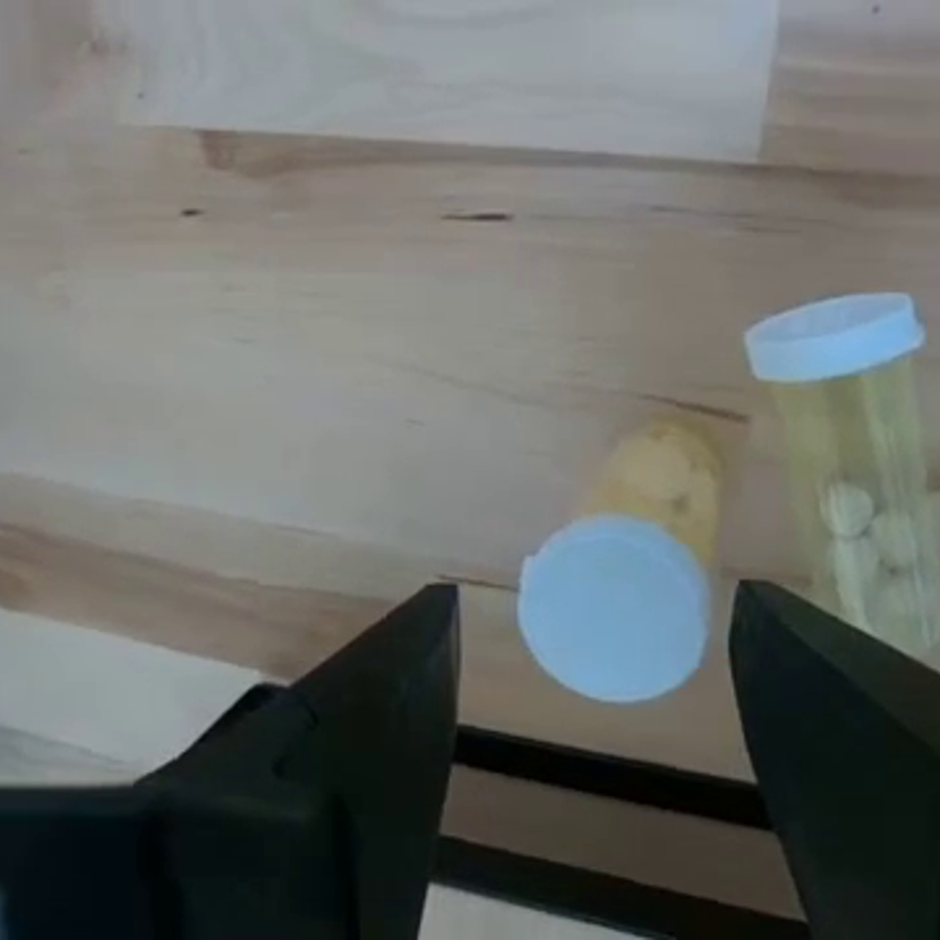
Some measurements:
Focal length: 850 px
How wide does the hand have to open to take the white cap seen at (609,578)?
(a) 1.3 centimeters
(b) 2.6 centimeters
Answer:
b
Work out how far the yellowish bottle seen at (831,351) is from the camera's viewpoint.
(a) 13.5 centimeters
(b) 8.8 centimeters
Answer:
a
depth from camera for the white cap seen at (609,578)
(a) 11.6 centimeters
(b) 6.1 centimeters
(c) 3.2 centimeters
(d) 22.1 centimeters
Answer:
a
